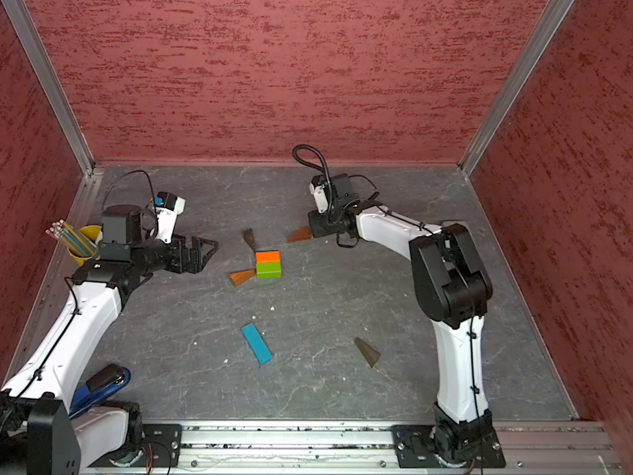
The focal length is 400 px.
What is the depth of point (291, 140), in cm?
118.4
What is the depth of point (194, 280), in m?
0.982
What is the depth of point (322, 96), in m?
1.058
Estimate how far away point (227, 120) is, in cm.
112.8
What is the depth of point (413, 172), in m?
1.231
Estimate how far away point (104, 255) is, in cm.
64.0
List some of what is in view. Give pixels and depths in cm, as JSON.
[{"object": "orange triangular block", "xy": [237, 278], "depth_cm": 96.0}, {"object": "green rectangular block", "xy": [263, 270], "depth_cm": 96.8}, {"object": "bundle of pencils", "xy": [75, 239], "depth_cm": 89.1}]
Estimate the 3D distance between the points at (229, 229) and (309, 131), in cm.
36.9
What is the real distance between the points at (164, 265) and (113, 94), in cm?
58.1
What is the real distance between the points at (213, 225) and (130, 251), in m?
0.460
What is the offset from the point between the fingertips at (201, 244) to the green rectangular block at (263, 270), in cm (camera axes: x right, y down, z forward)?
13.1, 7.9, 14.3
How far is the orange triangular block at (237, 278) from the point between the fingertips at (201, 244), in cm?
18.0
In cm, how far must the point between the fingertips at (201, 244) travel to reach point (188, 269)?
9.6
